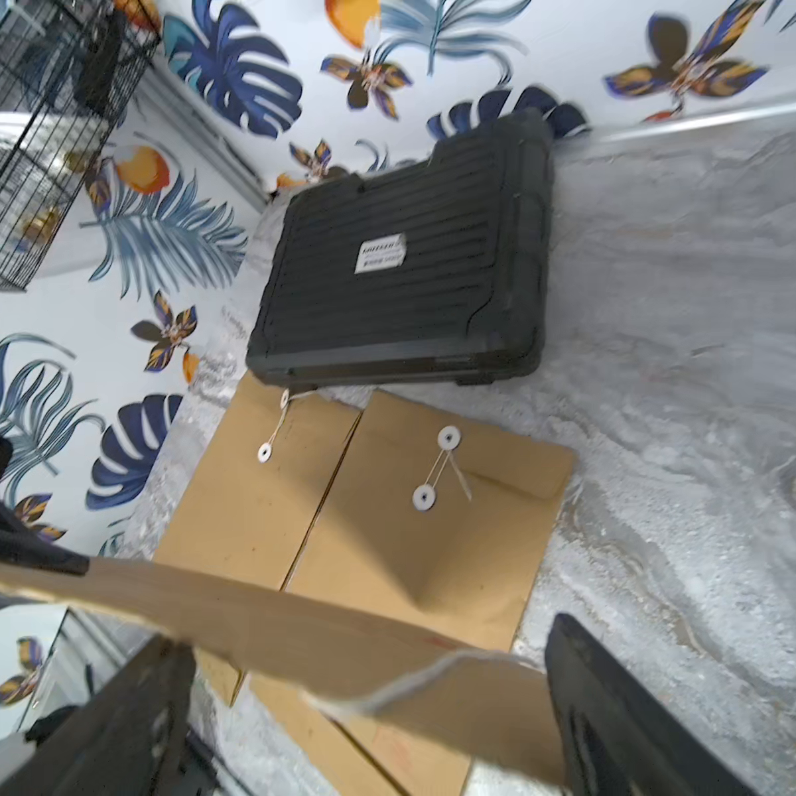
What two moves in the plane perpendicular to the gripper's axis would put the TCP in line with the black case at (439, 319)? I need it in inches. right: 2.4, down: 2.0
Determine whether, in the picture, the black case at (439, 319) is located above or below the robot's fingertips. above
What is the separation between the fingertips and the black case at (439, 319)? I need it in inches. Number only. 14.6
